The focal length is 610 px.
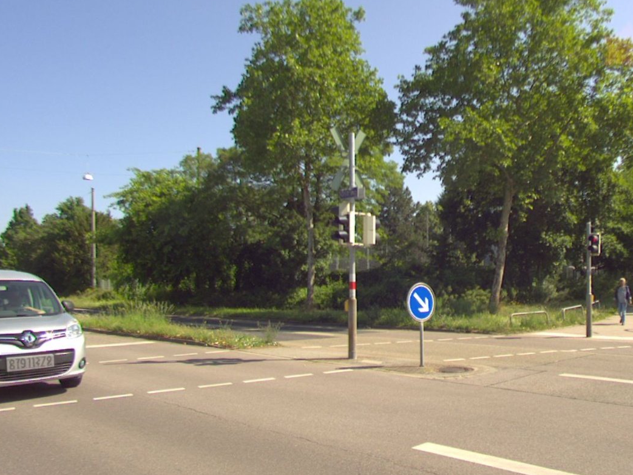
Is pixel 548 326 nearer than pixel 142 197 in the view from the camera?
Yes

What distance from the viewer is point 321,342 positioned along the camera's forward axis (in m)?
15.9

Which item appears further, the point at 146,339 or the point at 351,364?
the point at 146,339

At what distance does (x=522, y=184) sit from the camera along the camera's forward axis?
22667 mm

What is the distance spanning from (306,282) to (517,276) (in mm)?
11771

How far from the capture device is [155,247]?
36699 mm

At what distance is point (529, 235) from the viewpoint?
31621 millimetres

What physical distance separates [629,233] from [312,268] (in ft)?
61.5

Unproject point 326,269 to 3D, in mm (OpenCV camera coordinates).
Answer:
(601, 1702, 33395)

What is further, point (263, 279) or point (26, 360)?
point (263, 279)

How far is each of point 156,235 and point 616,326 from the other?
2738 centimetres

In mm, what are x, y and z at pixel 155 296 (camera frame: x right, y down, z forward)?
(-11653, 4209, 45885)

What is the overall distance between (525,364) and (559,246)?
20.6 meters

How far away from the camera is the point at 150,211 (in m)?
35.7

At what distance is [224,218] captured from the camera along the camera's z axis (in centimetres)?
3268

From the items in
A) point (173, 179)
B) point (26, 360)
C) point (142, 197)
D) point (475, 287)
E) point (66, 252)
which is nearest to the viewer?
point (26, 360)

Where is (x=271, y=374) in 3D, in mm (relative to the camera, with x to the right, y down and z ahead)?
(-722, 2203, 10068)

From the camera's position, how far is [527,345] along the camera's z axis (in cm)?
1432

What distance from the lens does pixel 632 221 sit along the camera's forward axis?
3523 centimetres

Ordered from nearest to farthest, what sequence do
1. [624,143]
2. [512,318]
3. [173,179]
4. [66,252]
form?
[512,318] → [624,143] → [173,179] → [66,252]

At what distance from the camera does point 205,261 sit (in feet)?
124

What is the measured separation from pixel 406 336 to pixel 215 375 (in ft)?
28.9

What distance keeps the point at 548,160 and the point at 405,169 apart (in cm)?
613
